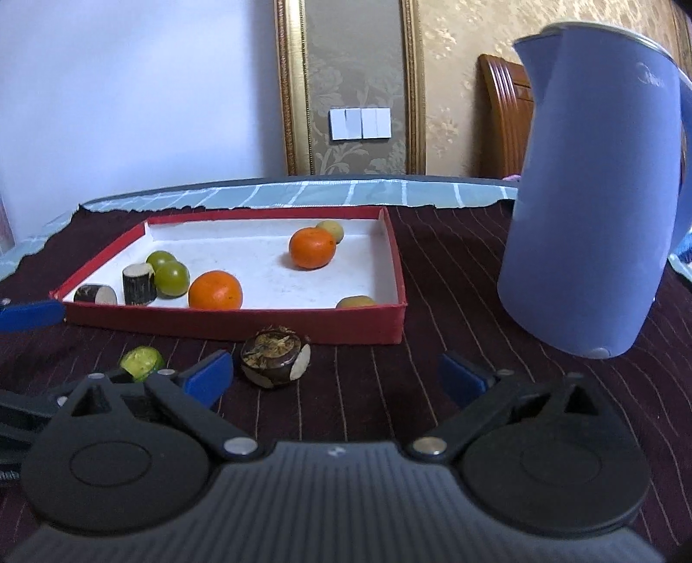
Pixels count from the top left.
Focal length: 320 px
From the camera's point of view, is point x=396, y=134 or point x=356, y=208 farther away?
point x=396, y=134
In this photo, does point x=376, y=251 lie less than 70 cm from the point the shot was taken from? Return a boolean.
true
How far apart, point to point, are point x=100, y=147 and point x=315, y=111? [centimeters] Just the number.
75.0
